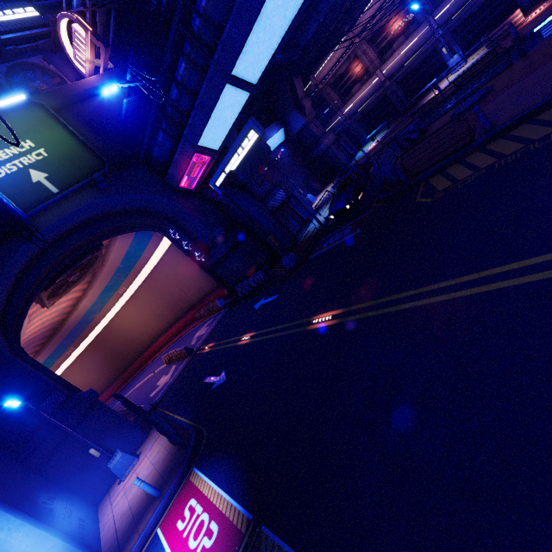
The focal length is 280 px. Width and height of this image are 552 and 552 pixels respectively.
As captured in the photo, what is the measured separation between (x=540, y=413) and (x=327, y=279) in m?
9.11

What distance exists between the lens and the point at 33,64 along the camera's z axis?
20.2 m

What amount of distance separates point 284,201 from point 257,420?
1873 centimetres

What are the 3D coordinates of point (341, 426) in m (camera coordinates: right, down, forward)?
(1.46, 3.38, 6.20)

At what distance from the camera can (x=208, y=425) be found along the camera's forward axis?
11148 mm

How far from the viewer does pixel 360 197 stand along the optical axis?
1819cm

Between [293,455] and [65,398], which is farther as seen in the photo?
[65,398]

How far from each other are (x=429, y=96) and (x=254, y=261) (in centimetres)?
2130

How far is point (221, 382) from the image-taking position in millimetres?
13406

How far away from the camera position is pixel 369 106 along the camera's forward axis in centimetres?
2938

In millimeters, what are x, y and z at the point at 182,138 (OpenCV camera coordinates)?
(-5748, -8450, 16953)

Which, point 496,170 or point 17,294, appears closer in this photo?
point 496,170

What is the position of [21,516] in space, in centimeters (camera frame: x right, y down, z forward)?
(-752, 711, 817)

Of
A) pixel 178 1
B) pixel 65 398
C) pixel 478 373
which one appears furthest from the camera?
pixel 65 398

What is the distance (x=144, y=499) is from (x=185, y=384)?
7.61m

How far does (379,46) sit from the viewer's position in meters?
25.8

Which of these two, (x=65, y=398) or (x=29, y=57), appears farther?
(x=29, y=57)

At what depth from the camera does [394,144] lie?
21.9 metres

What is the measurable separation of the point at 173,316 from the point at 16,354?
1964cm

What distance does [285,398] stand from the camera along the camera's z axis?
8.57 m

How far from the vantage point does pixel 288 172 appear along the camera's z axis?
3020cm

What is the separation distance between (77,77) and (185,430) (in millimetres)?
28044

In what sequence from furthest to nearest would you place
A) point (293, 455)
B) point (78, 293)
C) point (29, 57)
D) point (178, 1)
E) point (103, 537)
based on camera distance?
1. point (78, 293)
2. point (29, 57)
3. point (178, 1)
4. point (103, 537)
5. point (293, 455)
